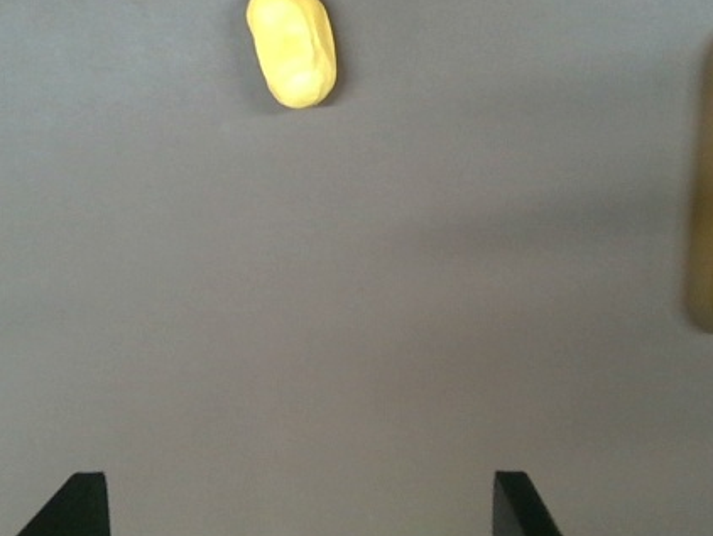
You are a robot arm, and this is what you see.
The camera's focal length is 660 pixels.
For this image, determine the depth of the spot at pixel column 428, row 12. Give it in cm.
=> ~50.0 cm
For this image, determine the depth of the spot at pixel column 284, row 268. Give it in cm.
=> ~55.9 cm
For this image, determine the depth of the spot at pixel column 183, row 22. Give it in cm.
=> ~50.3 cm
For this image, determine the depth of the spot at pixel column 671, row 464. Give it in cm.
=> ~60.8 cm
